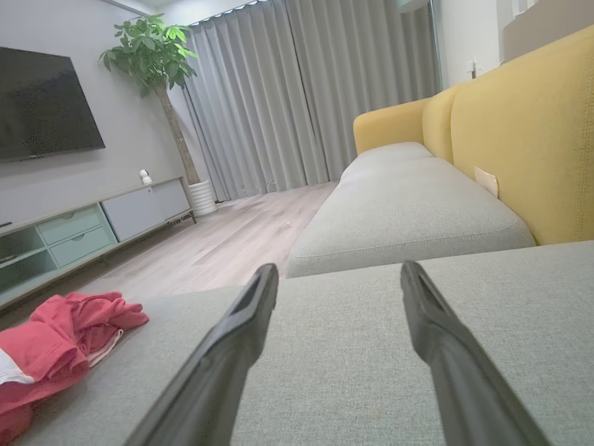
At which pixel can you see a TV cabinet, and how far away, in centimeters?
(62,242), 206.1 centimeters

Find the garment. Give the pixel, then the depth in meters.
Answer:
(32, 354), 0.340 meters

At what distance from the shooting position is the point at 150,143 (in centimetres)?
343.6

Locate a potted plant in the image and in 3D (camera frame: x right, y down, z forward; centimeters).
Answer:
(155, 49), at (-132.3, -162.8, 315.0)

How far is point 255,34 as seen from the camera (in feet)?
11.966

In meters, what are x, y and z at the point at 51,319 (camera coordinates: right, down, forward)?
(-0.289, 0.115, 0.380)

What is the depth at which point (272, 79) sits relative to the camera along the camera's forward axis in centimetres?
374.1

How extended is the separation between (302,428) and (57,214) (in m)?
2.369

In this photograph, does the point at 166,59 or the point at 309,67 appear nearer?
the point at 166,59

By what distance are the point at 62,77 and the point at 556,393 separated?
130.73 inches

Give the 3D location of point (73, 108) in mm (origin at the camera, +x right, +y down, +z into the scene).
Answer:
(-1727, -881, 2610)

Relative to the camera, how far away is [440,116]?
5.119 feet

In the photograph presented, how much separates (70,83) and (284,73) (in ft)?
6.692

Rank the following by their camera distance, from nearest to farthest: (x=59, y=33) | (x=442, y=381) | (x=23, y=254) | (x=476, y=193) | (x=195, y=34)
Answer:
1. (x=442, y=381)
2. (x=476, y=193)
3. (x=23, y=254)
4. (x=59, y=33)
5. (x=195, y=34)

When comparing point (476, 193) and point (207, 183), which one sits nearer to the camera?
point (476, 193)

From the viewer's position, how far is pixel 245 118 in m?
3.963

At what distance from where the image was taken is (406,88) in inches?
133.09

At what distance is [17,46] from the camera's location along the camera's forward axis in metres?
2.376

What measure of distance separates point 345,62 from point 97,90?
7.968ft

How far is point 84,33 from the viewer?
292.1cm
